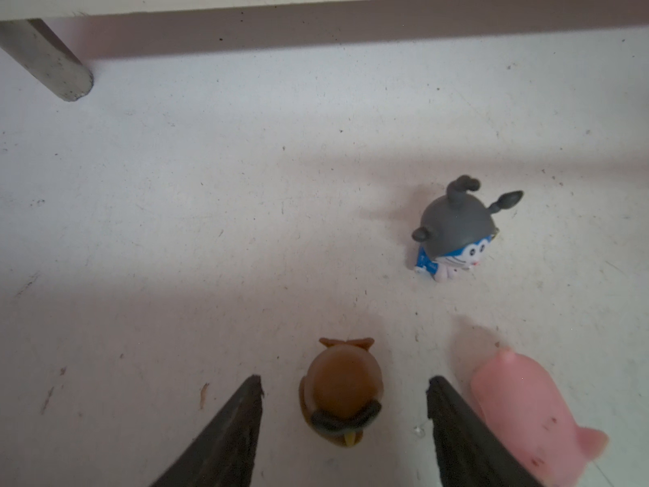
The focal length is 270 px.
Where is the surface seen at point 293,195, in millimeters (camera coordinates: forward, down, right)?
(154, -25, -16)

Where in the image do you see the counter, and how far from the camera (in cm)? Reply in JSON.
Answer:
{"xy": [164, 211], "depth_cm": 15.5}

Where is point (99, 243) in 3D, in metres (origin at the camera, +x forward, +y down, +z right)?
(0.152, 0.000, -0.117)

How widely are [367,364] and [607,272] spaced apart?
0.138m

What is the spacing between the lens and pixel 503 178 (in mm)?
150

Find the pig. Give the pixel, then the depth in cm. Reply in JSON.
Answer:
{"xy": [518, 401], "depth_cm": 9.6}

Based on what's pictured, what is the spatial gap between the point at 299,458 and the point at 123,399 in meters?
0.081

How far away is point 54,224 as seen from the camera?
0.514 feet

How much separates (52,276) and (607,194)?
30.0 centimetres

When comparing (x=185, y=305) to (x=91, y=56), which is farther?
(x=91, y=56)

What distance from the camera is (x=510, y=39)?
18.1 centimetres

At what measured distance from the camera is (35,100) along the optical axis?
184 millimetres

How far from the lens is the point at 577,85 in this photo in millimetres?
167

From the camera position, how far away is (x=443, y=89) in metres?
0.171

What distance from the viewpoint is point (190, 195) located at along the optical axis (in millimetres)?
157

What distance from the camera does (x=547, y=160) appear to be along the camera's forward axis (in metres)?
0.151

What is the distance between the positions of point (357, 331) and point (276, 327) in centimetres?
3.9

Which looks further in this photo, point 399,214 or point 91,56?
point 91,56

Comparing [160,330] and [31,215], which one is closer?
[160,330]
